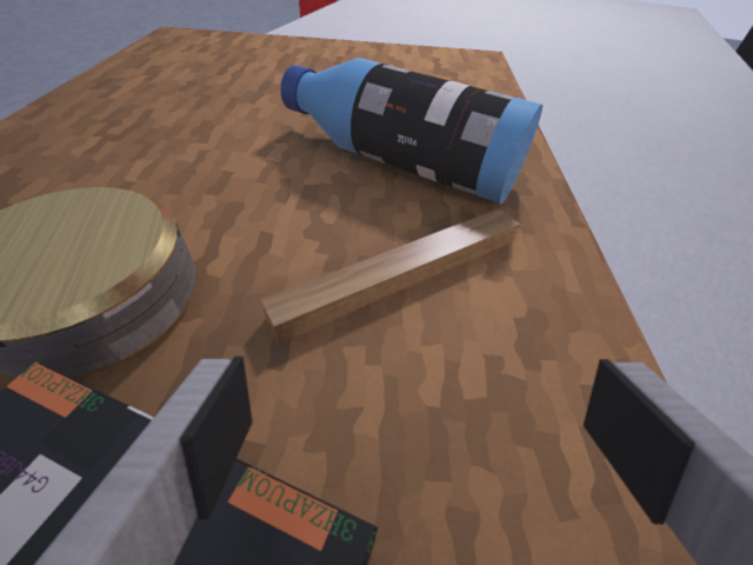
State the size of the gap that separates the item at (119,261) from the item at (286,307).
Roughly 0.034 meters.
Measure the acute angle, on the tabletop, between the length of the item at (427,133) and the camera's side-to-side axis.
Roughly 31 deg.
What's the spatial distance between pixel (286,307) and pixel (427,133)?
Roughly 0.129 meters.
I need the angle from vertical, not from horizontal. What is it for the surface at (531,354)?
Roughly 90 deg.
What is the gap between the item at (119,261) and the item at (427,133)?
Roughly 0.118 meters.
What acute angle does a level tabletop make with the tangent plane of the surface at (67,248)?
Roughly 0 deg.
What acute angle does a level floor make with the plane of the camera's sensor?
Roughly 43 deg.
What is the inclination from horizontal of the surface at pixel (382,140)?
Roughly 87 deg.
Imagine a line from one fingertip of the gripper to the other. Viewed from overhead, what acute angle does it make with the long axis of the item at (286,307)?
Roughly 32 deg.
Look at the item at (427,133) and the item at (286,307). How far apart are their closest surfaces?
Roughly 0.008 meters.
